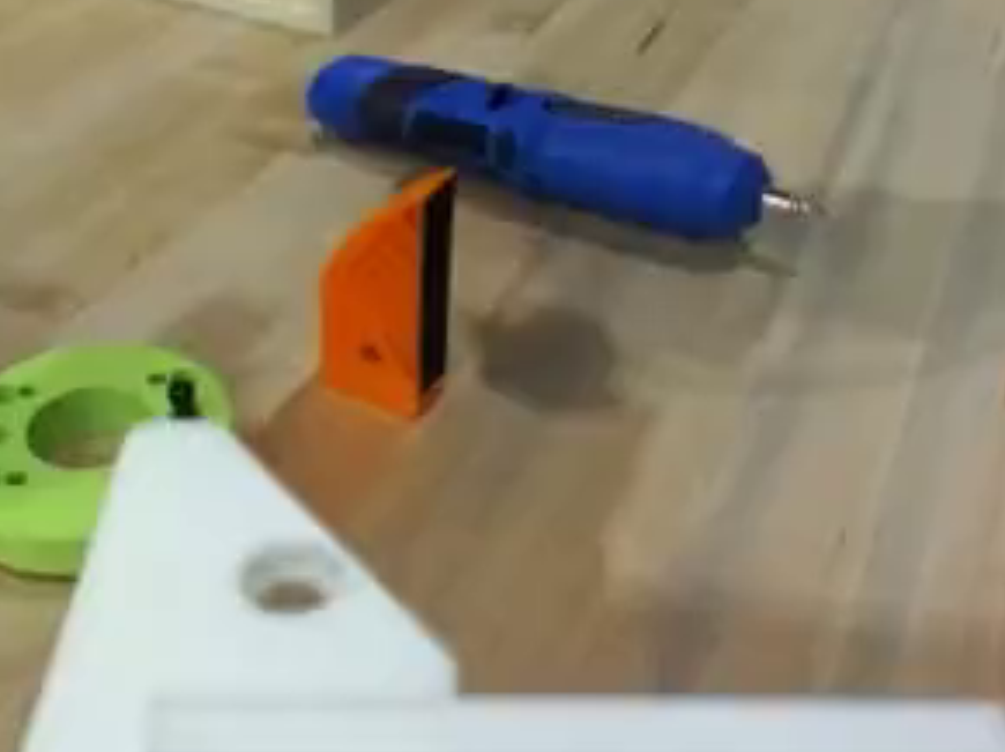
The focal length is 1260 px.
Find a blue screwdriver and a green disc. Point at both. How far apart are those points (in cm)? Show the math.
Blue screwdriver: at (622, 164), depth ≈ 50.7 cm
Green disc: at (36, 427), depth ≈ 38.9 cm
Offset across the image ≈ 21.6 cm
Depth offset = 50.7 − 38.9 = 11.8 cm
Distance = √(offset across the image² + depth offset²) = √(21.6² + 11.8²) = 24.6 cm
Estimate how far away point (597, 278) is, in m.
0.50
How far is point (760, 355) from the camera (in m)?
0.46
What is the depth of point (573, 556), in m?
0.38
